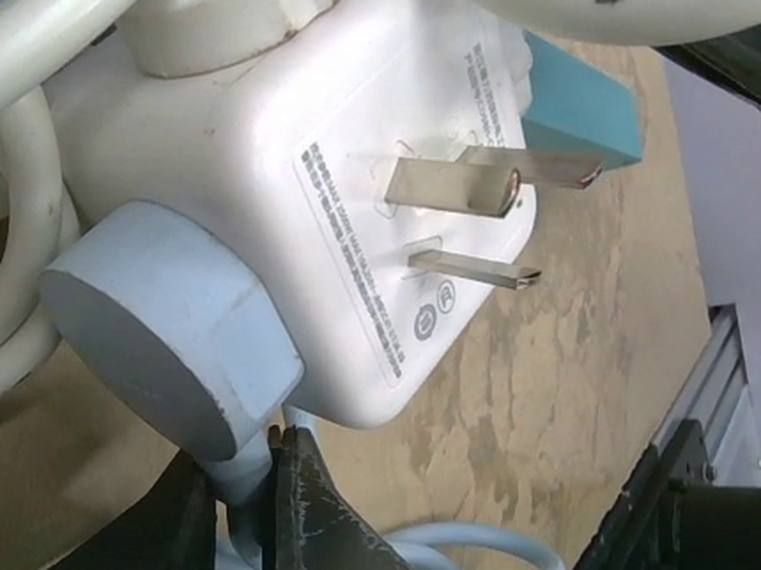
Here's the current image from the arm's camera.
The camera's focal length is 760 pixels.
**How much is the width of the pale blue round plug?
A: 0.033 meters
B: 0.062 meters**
A

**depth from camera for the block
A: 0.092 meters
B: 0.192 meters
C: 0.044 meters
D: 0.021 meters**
A

